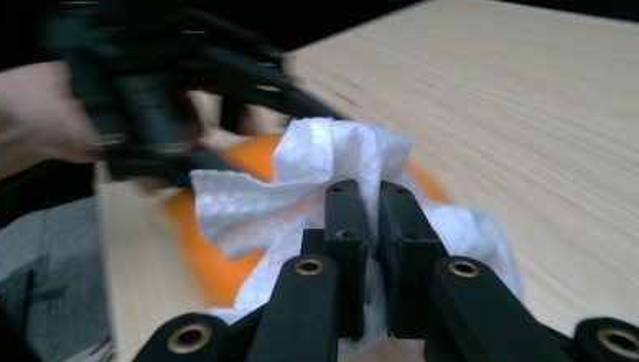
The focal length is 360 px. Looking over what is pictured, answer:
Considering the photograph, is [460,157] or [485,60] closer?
[460,157]

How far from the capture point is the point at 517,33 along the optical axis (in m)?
0.441

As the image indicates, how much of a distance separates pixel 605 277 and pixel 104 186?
1.302 feet

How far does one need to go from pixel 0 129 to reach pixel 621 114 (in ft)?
1.444

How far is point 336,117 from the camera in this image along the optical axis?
175 mm

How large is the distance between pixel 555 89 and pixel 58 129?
394 mm

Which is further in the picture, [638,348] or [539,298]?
[539,298]

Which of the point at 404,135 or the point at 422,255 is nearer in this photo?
the point at 422,255

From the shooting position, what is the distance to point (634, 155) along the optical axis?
0.825 ft

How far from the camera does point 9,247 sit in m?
1.386

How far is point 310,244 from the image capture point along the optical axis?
0.271 ft

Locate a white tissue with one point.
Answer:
(326, 170)

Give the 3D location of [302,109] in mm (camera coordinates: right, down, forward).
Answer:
(-8, -36, 180)

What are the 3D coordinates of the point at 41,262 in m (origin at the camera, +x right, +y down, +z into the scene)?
(-0.985, 0.290, 1.288)

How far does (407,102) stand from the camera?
0.363 m

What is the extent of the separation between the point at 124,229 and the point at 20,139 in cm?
10.6

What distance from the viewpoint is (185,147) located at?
139 millimetres

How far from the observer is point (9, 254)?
4.457 ft
